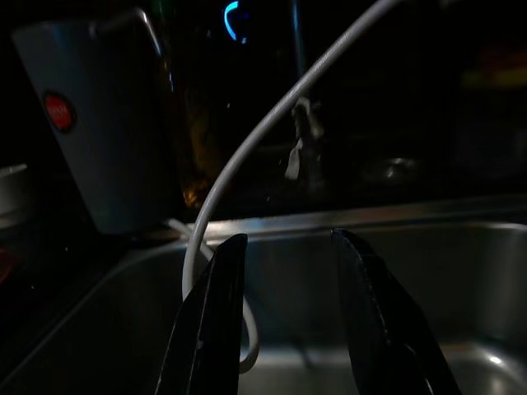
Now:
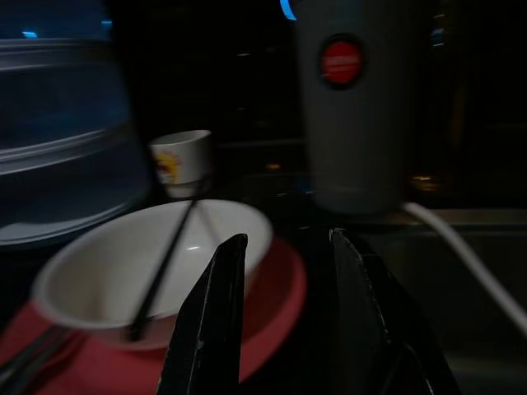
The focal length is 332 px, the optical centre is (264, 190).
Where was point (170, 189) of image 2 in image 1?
out of view
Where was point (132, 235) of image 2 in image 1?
out of view
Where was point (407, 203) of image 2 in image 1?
[168, 219]
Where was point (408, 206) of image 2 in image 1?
[170, 222]
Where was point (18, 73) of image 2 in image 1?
out of view
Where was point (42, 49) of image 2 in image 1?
out of view
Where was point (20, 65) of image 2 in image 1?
out of view
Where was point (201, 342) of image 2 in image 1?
on the gripper
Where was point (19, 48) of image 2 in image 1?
out of view
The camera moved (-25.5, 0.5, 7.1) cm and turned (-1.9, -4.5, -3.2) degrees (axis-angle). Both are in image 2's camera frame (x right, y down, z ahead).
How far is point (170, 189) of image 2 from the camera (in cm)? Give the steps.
Same point in image 1: out of view, so can't triangulate
Depth ≈ 47.4 cm
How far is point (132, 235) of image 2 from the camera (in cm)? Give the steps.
Same point in image 1: out of view, so can't triangulate
Depth ≈ 28.1 cm
